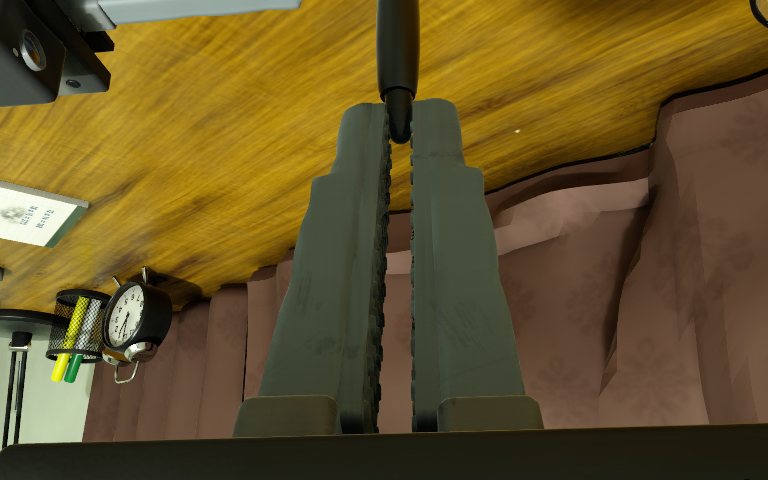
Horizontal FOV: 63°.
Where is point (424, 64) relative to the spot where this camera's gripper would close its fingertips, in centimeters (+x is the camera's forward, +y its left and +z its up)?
(30.0, -2.5, 10.1)

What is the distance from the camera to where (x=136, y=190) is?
0.65m

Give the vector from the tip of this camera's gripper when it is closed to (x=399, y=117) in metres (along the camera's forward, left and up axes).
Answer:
(-0.008, 0.001, 0.002)

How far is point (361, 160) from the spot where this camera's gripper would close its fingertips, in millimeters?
35

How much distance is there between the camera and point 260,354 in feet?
2.67

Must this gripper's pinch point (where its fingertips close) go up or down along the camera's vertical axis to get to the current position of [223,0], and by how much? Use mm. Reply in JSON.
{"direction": "up", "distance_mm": 45}

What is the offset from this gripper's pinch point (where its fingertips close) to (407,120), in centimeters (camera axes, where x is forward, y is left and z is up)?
(-0.8, -0.1, 0.1)

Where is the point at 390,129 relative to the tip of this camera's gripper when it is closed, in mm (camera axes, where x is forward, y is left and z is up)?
(-8, 3, -1)

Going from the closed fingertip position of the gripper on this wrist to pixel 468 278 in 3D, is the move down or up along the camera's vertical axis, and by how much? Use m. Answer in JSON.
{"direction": "down", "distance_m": 0.035}

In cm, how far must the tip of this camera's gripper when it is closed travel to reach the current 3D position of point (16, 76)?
11.0

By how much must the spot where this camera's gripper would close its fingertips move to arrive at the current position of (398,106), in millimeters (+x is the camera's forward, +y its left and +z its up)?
(-7, 1, 5)

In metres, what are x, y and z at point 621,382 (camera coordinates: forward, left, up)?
(0.445, -0.167, -0.100)

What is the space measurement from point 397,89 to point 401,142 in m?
0.01

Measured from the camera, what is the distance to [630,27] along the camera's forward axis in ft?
1.42

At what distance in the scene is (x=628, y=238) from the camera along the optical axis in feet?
1.82

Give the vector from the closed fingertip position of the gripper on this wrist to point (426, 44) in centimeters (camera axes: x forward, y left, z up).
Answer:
(27.9, -2.5, 10.9)

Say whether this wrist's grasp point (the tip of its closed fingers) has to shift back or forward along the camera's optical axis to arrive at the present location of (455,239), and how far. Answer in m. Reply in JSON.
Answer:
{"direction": "back", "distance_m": 0.058}

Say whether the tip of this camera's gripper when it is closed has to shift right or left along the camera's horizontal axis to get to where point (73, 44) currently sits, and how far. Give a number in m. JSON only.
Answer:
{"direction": "left", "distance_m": 0.103}
